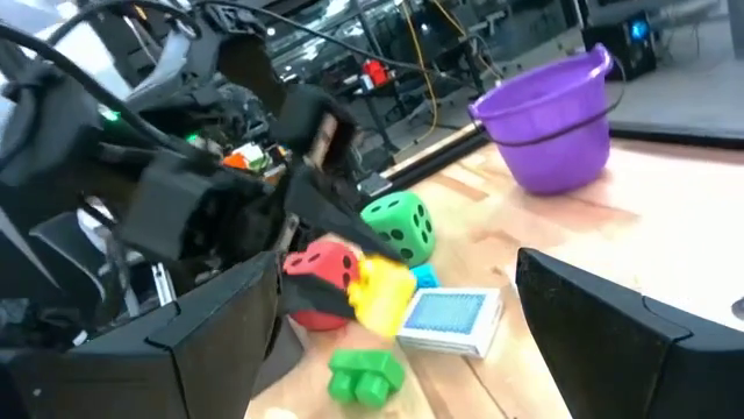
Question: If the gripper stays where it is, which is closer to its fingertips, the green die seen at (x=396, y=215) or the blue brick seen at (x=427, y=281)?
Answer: The blue brick.

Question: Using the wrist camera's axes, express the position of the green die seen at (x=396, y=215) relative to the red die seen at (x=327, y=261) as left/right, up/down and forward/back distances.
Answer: 8 cm to the right, 5 cm up and 2 cm forward.

